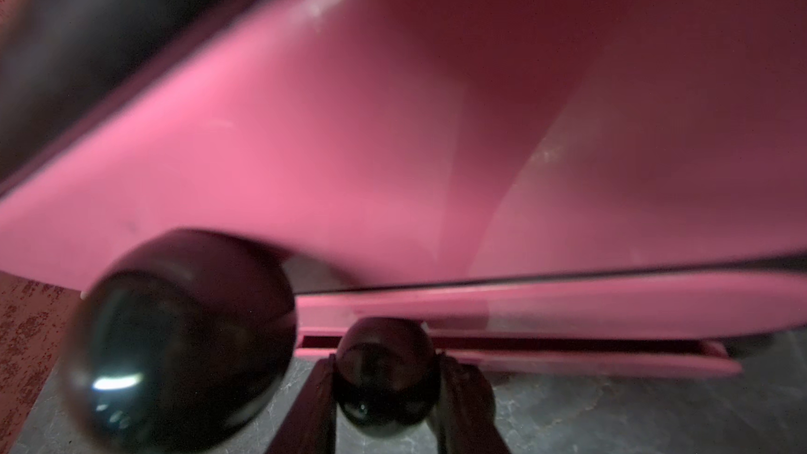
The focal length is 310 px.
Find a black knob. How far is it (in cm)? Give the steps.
Position in the image: (386, 383)
Endpoints: (335, 377), (439, 377)
Apparent size = 439 - 335 = 104 px
Physical size ≈ 2.8 cm
Depth = focal length × physical size / apparent size = 310 × 2.8 / 104 = 8.3 cm
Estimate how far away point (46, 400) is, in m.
0.394
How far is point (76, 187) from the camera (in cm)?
5.5
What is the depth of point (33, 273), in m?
0.097
